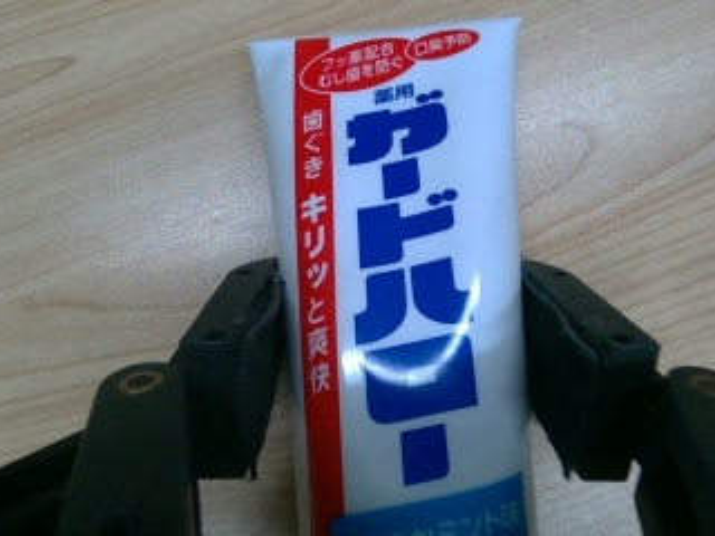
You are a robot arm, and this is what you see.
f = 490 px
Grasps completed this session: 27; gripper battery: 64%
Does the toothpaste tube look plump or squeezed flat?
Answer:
The part of the tube in view looks plump.
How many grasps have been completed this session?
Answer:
27 grasps have been completed this session.
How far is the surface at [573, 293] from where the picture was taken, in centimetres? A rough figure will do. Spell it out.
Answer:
eight centimetres
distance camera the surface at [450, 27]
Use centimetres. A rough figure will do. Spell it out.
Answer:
ten centimetres
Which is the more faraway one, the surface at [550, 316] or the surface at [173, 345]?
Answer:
the surface at [173, 345]
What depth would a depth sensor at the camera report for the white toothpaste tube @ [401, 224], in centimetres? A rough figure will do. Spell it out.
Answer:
nine centimetres
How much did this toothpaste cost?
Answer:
Can't tell from the photo.
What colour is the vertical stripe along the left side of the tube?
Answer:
The stripe is red.
